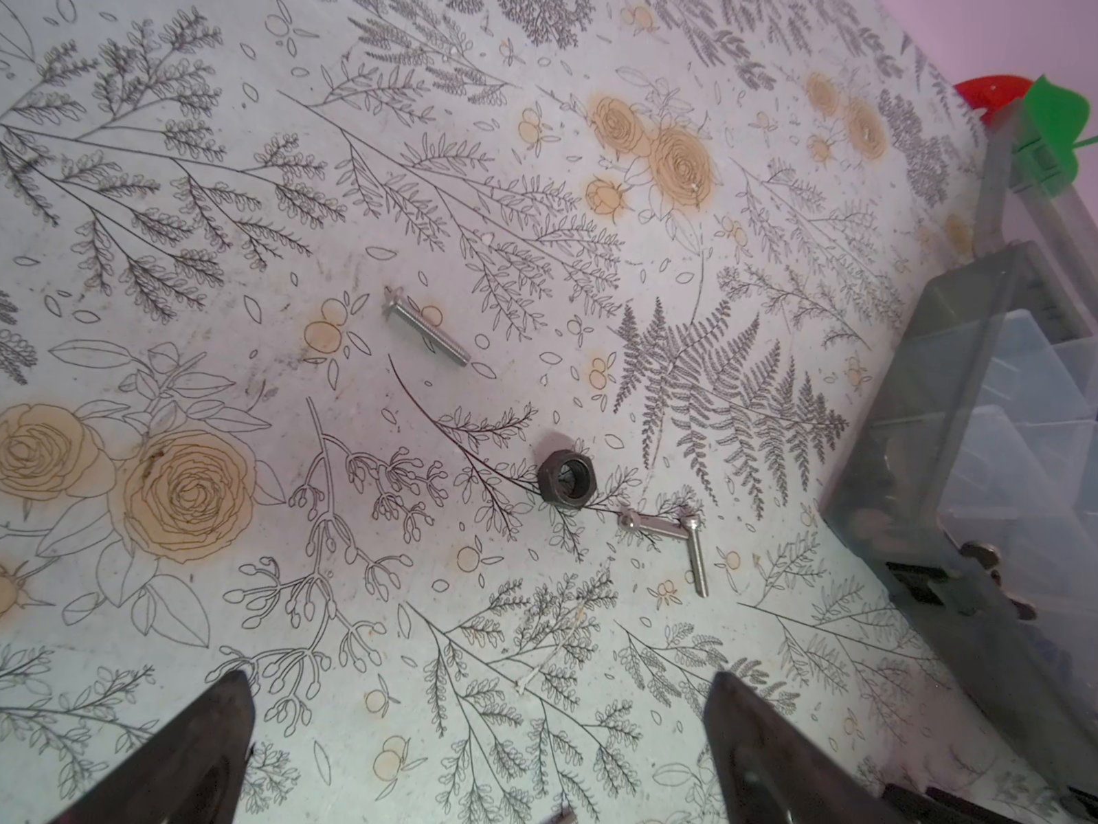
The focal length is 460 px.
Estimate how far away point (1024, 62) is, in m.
0.346
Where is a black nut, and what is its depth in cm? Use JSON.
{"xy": [566, 476], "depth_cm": 19.4}
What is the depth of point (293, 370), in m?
0.164
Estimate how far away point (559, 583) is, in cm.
18.8
